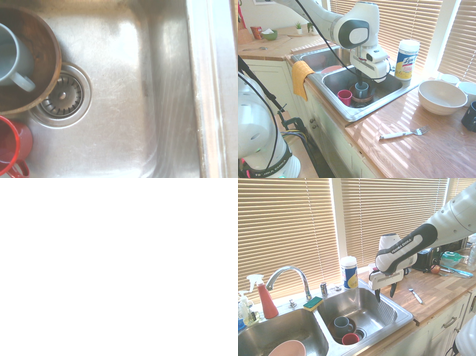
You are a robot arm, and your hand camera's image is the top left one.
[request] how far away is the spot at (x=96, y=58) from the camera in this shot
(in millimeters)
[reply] 412 mm.
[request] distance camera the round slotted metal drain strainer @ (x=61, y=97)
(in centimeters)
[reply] 40.8 cm.
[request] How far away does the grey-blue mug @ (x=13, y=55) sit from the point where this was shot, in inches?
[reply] 15.6 in.
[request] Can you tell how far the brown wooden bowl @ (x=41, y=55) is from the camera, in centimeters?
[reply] 39.7 cm.
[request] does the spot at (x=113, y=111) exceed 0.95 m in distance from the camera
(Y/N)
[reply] N.
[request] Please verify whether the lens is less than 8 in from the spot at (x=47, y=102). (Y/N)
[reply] N.
